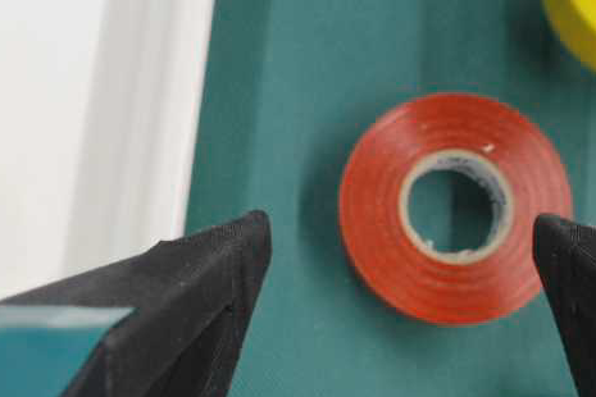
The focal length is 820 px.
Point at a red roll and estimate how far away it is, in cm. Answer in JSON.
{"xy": [471, 135], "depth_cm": 25.9}
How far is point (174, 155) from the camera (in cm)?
22.4
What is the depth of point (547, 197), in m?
0.26
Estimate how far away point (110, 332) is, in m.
0.10
